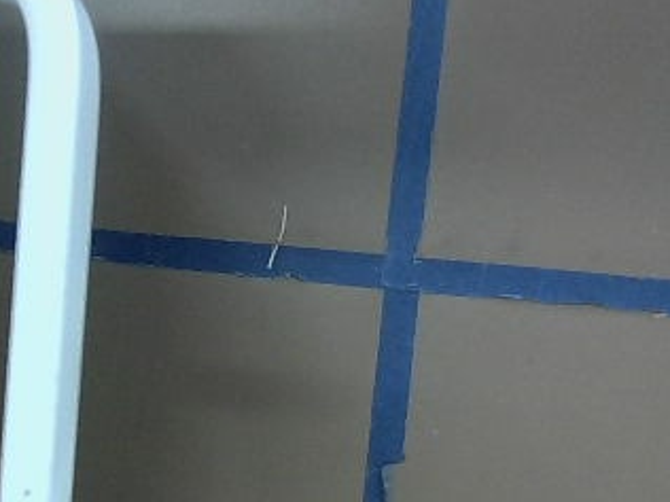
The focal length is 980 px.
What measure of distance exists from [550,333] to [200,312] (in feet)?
0.327

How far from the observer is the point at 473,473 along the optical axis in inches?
11.02

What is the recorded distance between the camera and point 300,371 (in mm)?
286

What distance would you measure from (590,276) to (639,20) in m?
0.072

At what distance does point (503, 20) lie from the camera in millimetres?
290

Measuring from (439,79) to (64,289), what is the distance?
0.572 ft

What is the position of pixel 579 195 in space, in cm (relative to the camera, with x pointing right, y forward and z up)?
(6.7, 28.4, 1.5)

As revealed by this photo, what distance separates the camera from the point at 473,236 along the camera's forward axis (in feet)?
0.936

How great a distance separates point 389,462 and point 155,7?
15.2 cm

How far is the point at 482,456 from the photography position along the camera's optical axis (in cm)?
28.0

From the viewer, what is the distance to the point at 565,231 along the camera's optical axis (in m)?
0.284

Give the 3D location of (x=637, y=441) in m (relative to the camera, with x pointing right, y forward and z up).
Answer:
(0.082, 0.278, -0.053)

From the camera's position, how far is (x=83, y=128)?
0.144m

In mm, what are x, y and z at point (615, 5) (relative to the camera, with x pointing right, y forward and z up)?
(76, 288, 67)

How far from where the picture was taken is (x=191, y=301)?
289 mm

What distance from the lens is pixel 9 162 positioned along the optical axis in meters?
0.297

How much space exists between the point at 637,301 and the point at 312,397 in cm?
9.3
